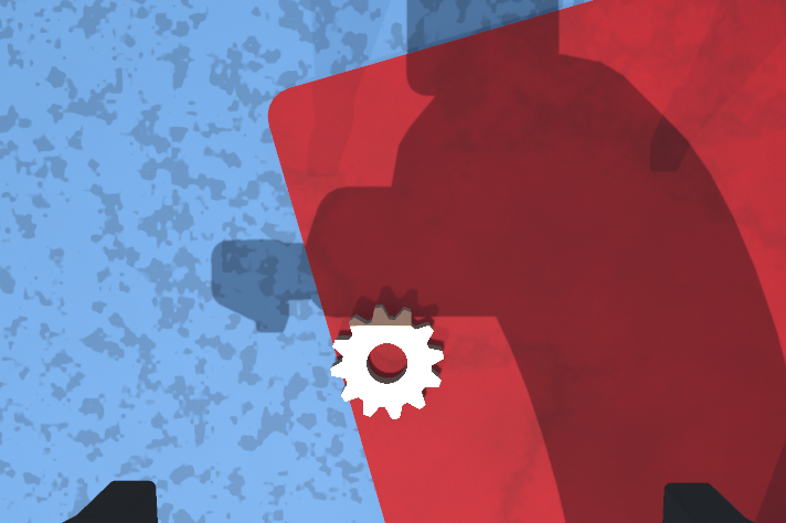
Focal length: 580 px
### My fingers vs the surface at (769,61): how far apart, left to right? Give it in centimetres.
right: 12.7 centimetres

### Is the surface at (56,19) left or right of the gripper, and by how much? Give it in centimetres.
left: 12.5 centimetres

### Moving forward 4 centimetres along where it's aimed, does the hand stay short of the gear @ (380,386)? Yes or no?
yes

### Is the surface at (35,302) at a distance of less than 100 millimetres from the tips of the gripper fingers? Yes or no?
no

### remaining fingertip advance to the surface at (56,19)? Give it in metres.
0.099 metres

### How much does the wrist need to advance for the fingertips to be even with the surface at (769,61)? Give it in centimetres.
9.9 centimetres

